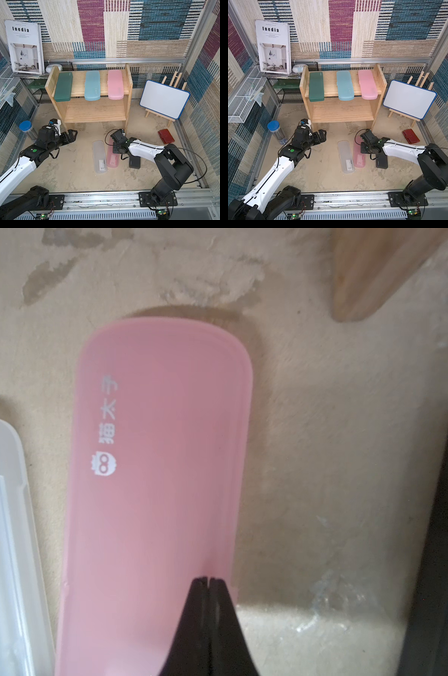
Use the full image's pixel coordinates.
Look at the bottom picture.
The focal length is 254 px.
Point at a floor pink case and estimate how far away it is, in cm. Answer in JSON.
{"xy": [160, 462], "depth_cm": 11.1}
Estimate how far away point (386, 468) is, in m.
0.105
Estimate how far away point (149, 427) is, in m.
0.110
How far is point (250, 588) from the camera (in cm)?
11.7
